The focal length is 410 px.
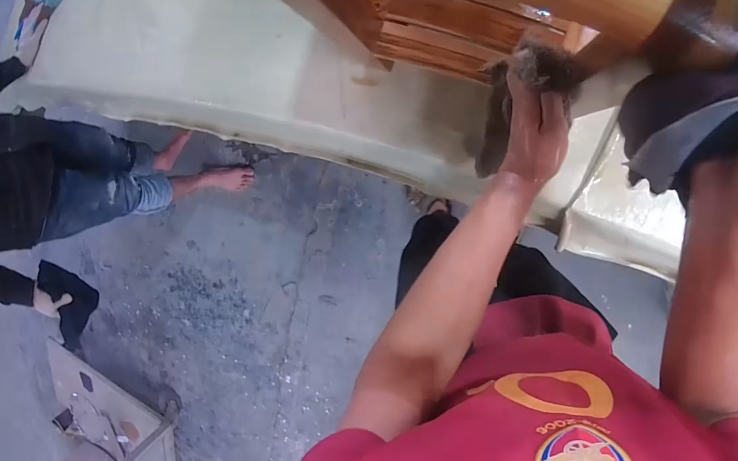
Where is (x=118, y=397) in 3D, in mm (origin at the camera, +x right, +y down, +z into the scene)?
(-1399, 802, 1790)

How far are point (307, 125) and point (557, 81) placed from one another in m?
0.42

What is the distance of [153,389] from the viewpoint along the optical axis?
1.87 m

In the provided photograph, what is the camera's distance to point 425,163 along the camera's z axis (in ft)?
2.09

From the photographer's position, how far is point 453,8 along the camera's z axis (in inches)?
17.80

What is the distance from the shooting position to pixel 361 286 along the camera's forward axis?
1527 mm

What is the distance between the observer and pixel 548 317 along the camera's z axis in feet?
1.57

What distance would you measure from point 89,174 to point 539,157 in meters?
1.08

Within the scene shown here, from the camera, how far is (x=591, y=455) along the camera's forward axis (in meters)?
0.19

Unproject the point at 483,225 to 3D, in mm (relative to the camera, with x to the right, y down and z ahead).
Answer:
(106, -6, 377)

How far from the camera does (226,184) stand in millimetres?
1517

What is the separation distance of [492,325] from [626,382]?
20.7 centimetres

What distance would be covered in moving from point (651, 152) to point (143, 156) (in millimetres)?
1569

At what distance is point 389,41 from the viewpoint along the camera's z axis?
46.3 centimetres

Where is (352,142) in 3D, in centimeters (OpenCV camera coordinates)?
(-2.9, -14.1, 65.7)

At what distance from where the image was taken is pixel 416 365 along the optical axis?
32.8cm
